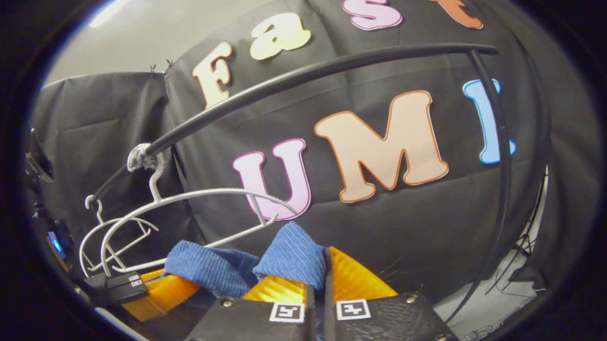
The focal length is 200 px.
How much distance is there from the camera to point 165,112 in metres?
0.77

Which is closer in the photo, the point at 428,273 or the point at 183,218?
the point at 428,273

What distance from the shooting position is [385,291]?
0.248ft

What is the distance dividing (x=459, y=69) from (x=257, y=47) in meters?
0.70

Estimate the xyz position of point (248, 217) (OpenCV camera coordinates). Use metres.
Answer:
(-0.217, 0.206, 0.708)

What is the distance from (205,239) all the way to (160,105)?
0.82 m

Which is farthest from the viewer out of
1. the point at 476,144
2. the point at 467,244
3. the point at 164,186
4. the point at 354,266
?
the point at 164,186

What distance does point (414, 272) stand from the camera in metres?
0.54

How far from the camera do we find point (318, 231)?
632 mm

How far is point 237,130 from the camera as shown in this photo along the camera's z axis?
676 millimetres

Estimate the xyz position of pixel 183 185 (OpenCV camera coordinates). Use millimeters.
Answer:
(-592, 83, 809)

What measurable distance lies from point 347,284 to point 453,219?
60.0 cm

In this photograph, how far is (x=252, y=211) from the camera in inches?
27.30

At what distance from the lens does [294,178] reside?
0.63 m

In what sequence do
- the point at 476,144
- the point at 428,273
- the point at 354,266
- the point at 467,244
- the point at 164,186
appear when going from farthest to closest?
the point at 164,186, the point at 428,273, the point at 467,244, the point at 476,144, the point at 354,266

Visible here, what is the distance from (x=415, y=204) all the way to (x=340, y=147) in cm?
30.6

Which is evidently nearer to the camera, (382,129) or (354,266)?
(354,266)

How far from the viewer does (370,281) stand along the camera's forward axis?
8.8 centimetres

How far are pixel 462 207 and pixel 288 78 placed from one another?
633 millimetres

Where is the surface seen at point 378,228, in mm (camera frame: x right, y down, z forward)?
(238, 214, 560)

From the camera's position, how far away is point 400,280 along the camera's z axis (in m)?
0.56

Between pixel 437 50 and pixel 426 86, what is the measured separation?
0.37 meters
